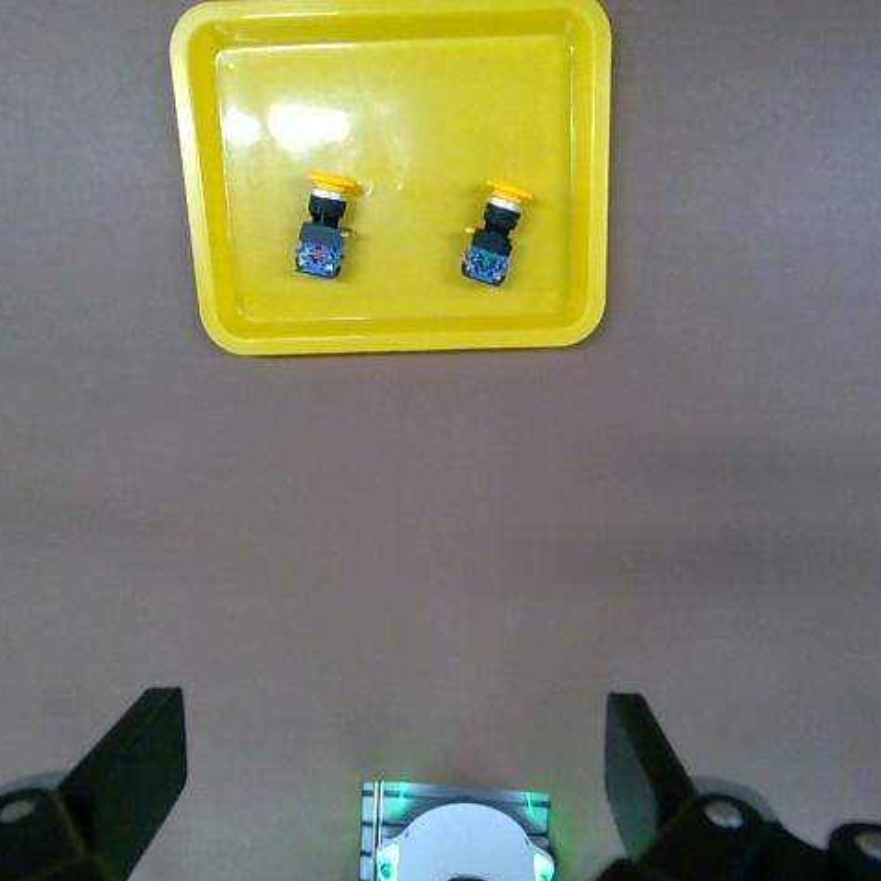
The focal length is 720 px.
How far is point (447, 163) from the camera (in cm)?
58.2
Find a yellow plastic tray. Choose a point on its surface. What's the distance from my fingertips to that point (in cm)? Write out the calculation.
Where the fingertips would meet: pixel (402, 706), depth ≈ 16.4 cm
Yellow plastic tray: pixel (422, 100), depth ≈ 57.0 cm
Ahead = object depth - fingertip depth = 57.0 - 16.4 = 40.6 cm
Right of the fingertips ≈ -1.1 cm
Down from the fingertips ≈ -33.7 cm
Distance = √(ahead² + right² + down²) = √(40.6² + (-1.1)² + (-33.7)²) = 52.8 cm
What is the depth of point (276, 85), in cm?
56.9
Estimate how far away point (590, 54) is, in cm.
54.1
